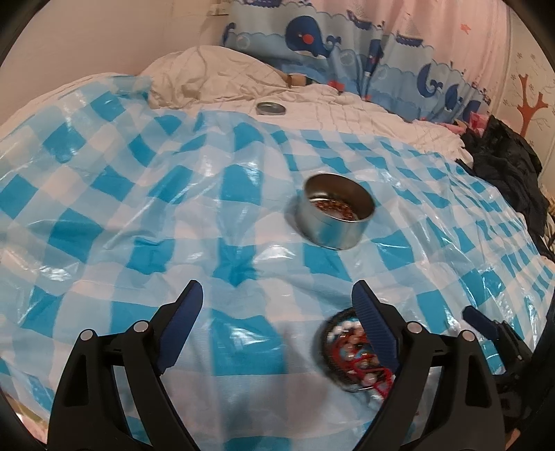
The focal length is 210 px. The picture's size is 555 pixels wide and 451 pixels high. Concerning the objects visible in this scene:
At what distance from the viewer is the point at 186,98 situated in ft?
1.97

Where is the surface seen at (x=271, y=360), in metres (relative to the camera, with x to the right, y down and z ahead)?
(-0.003, 0.101, 0.138)

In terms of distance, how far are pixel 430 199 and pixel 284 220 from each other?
0.33 m

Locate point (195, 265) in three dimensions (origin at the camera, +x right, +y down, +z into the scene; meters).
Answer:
(-0.084, 0.041, 0.210)

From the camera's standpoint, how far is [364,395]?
0.13 m

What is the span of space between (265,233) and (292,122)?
445mm

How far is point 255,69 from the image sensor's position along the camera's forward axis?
0.81m

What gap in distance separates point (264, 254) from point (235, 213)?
6.2 centimetres

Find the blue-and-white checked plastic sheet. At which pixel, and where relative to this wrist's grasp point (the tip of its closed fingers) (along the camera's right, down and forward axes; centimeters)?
[139, 208], offset (-16.9, -5.6, 9.6)

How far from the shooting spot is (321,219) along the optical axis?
239 mm

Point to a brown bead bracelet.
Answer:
[332,209]

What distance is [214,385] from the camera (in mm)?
117

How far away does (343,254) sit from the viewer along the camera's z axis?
0.25 m

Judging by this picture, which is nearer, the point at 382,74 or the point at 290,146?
the point at 290,146

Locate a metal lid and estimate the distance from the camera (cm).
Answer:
[271, 108], 64.5 cm

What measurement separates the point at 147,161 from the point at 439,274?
0.51m

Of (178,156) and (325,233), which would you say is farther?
(178,156)

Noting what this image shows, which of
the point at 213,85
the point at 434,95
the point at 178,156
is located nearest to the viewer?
the point at 178,156

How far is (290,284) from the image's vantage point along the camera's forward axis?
0.700 ft

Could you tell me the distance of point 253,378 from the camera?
12.9cm
